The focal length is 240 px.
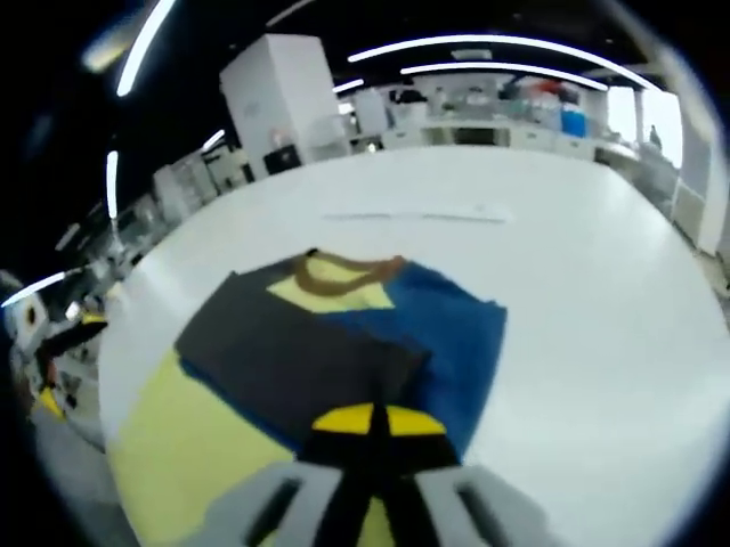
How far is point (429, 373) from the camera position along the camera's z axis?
14.5 cm

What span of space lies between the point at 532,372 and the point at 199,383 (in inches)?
11.54

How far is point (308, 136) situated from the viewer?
222.2 cm

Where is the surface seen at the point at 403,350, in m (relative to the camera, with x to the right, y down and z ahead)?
(0.019, 0.037, 0.158)

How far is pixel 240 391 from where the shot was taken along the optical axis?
16.5cm

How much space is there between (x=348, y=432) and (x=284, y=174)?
4.038 ft

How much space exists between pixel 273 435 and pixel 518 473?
158 millimetres

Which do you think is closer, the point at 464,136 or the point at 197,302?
the point at 197,302

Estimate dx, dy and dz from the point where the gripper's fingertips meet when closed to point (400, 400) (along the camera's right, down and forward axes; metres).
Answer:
(0.004, 0.005, 0.000)

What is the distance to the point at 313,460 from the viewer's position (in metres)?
0.064

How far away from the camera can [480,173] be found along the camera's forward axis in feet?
1.413

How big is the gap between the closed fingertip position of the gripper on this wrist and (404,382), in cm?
1.1

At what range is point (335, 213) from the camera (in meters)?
0.406

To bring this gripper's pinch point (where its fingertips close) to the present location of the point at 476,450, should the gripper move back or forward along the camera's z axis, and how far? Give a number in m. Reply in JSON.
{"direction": "back", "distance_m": 0.021}

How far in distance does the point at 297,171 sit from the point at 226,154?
5.010 meters

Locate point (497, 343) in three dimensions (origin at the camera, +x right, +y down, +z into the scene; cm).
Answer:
(8.4, 3.3, 14.7)

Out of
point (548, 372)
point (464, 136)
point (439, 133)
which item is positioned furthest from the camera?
point (464, 136)

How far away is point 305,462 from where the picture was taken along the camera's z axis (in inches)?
2.48

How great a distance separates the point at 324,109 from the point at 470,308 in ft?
10.647

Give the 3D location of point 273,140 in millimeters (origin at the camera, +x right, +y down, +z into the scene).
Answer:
(-1140, -1746, 2093)

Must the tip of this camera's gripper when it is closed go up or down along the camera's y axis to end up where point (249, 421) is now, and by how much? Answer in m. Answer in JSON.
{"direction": "down", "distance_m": 0.041}

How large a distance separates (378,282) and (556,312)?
0.538 feet

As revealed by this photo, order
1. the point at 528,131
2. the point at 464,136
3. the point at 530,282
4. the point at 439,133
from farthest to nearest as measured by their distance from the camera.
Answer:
the point at 464,136 > the point at 439,133 > the point at 528,131 > the point at 530,282

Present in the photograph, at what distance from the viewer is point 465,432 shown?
11.0cm

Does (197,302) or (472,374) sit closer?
(472,374)

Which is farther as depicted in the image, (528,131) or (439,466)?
(528,131)

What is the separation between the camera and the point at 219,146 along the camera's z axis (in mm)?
3872
